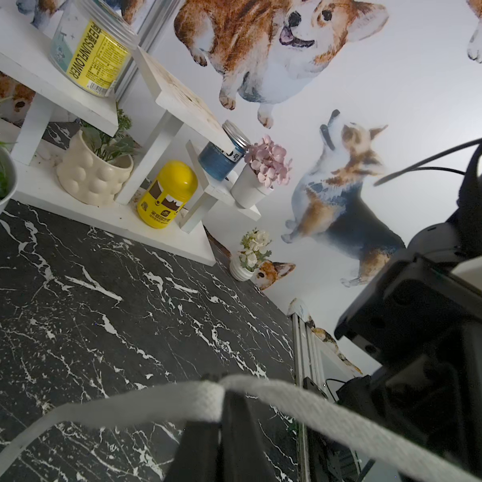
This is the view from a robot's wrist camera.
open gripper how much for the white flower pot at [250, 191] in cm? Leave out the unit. 5.5
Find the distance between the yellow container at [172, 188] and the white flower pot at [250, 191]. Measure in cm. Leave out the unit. 14.0
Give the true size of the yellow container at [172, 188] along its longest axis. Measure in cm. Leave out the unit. 12.9
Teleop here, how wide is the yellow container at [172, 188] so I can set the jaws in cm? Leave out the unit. 6.6
